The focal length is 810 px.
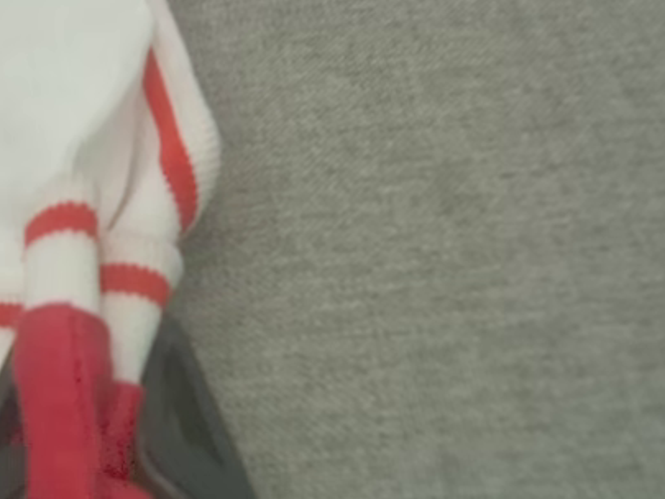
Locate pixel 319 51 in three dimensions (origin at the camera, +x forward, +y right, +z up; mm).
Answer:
(132, -2, 31)

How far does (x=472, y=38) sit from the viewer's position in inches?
5.21

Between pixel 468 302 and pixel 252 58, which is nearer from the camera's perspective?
pixel 468 302

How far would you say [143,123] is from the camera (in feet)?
0.343

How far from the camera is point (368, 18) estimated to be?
137 millimetres

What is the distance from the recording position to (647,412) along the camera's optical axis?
3.81 inches

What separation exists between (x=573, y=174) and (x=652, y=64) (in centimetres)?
2.4

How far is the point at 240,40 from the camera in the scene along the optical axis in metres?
0.135

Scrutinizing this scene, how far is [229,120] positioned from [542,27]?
4.8 centimetres

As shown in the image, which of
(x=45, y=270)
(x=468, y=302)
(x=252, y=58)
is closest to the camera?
(x=45, y=270)

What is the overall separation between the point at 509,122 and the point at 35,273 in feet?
0.227

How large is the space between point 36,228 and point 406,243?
0.047 m

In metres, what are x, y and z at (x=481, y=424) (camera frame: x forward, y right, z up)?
(0.095, 0.015, -0.019)

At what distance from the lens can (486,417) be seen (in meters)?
0.096

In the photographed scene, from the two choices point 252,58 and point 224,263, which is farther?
point 252,58

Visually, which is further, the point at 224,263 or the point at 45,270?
the point at 224,263

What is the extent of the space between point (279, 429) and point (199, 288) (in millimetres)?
22

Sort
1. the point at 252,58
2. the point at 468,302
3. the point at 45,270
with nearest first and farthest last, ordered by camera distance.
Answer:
the point at 45,270
the point at 468,302
the point at 252,58

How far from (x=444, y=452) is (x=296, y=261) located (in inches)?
1.15

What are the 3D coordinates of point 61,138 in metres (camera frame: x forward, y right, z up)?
(0.100, -0.034, 0.014)

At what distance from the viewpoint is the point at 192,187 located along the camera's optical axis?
0.334 feet

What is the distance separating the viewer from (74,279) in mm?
84

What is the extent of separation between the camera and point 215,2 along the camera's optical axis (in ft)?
0.464
